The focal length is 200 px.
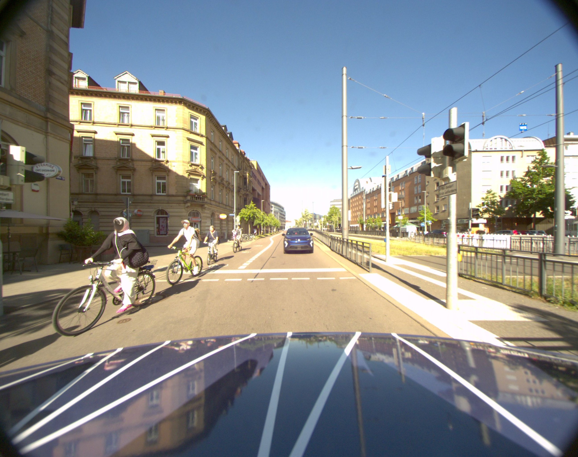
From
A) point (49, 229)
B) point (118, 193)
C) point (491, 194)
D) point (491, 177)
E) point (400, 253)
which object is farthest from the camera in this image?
point (491, 177)

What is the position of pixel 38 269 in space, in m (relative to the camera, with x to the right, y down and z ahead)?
(-10.33, 1.56, 8.31)

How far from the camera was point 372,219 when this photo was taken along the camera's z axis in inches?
2951

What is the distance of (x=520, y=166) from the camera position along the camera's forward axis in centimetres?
3748

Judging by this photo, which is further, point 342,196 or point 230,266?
point 342,196

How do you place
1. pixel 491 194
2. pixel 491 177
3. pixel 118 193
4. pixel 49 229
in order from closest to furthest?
1. pixel 49 229
2. pixel 118 193
3. pixel 491 194
4. pixel 491 177

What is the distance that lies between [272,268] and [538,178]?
4778 cm

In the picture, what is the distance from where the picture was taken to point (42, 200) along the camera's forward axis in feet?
28.1

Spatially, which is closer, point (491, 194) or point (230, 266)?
point (230, 266)

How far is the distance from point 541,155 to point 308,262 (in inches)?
1863

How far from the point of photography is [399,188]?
65046mm

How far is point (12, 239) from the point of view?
7682 mm

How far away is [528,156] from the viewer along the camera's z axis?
3763 centimetres

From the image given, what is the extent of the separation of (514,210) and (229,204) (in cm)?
4867

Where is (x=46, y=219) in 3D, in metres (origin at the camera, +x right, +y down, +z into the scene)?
(-10.41, -0.50, 8.66)

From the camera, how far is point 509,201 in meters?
37.7

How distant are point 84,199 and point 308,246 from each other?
24605 mm

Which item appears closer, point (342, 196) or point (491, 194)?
point (342, 196)

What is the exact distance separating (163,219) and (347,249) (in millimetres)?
21670

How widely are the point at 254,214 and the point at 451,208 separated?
4091cm

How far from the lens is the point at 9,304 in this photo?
4.54 metres

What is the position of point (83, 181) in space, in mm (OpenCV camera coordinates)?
(-21681, -5176, 21299)

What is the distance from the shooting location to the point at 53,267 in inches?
338
